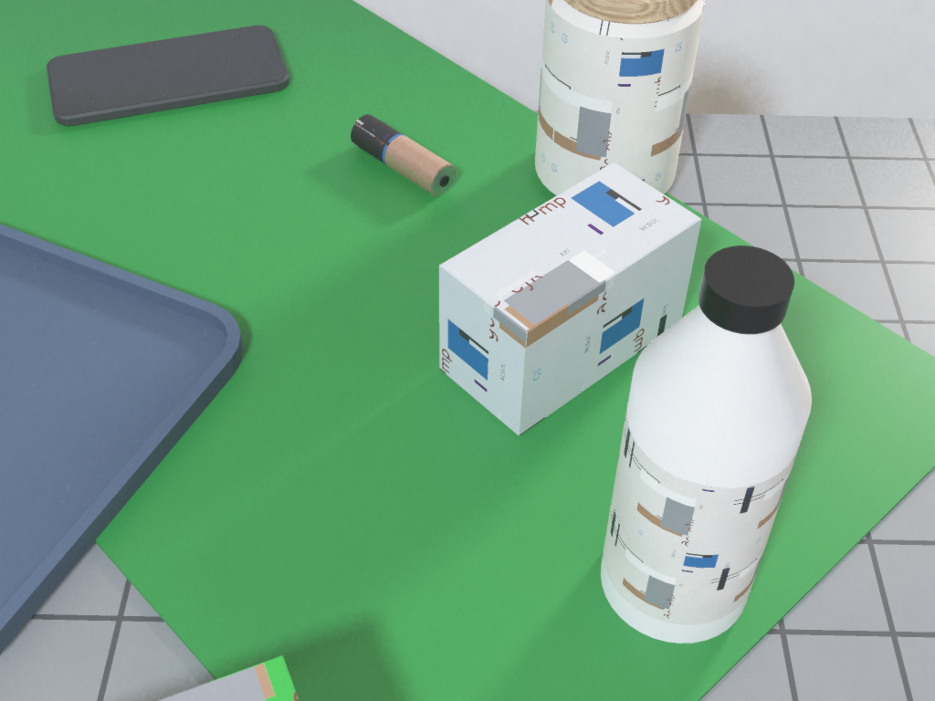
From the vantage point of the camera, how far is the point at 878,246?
2.291 feet

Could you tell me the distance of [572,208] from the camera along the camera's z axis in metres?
0.600

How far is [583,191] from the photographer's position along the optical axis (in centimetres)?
60.9

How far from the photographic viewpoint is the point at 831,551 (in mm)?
551

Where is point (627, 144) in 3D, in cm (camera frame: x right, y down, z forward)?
(8.8, -11.4, 67.0)

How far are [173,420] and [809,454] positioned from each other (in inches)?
12.13

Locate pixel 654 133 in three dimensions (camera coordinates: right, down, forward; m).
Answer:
(0.103, -0.120, 0.670)

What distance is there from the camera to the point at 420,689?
50.2cm

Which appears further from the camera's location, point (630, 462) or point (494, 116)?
point (494, 116)

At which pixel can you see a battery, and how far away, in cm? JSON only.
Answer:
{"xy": [403, 154], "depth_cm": 71.7}

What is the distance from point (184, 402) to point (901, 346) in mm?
371

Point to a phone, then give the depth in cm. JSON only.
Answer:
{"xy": [165, 75], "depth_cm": 78.8}

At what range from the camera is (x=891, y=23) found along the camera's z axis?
1126 mm

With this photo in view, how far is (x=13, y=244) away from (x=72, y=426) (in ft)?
0.463

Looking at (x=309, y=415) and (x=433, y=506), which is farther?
(x=309, y=415)

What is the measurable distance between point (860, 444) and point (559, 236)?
179 mm

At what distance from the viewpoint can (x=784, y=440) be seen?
42.9 centimetres

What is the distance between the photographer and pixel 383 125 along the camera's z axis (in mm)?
733

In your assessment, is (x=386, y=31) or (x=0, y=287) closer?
(x=0, y=287)
